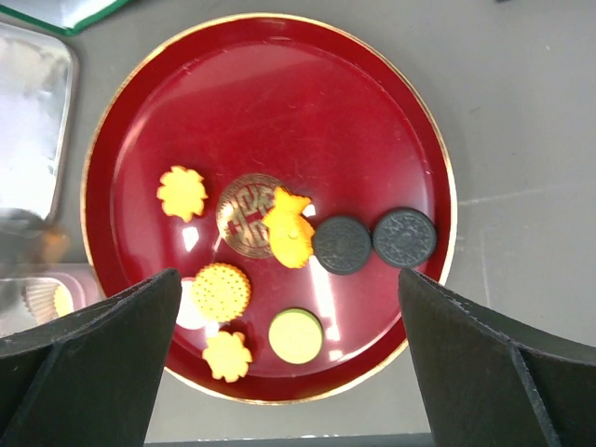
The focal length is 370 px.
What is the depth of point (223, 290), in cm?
30.0
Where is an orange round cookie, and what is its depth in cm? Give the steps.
Pixel: (220, 286)
Edge pixels: (192, 292), (250, 292)
Size in pixels = 250 - 192 = 58 px
Real size ≈ 4.8 cm
Distance = focal length × real size / size in pixels = 370 × 4.8 / 58 = 30.6 cm
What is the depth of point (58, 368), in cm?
7.1
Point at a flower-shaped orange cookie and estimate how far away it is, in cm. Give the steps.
Pixel: (228, 358)
Edge pixels: (217, 334), (238, 377)
Size in pixels = √((238 - 217)² + (377 - 334)²) = 48 px
Real size ≈ 4.0 cm
Distance = focal length × real size / size in pixels = 370 × 4.0 / 48 = 30.8 cm
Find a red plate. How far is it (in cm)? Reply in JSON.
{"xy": [272, 98], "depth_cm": 29.1}
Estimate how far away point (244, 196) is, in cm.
30.4
